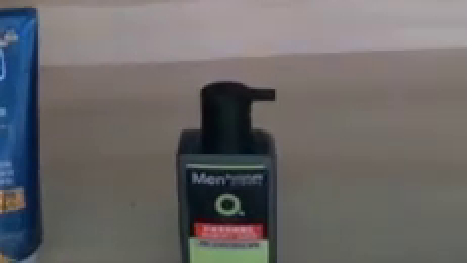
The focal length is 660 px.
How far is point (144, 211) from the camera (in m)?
0.514
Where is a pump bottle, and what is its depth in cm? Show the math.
Location: (227, 189)
Edge pixels: (178, 183), (273, 183)
Span in pixels = 273 - 178 = 95 px
Physical span ≈ 5.7 cm
Distance from the camera = focal length × physical span / span in pixels = 660 × 5.7 / 95 = 39.6 cm
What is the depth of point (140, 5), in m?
0.716
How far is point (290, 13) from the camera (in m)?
0.720
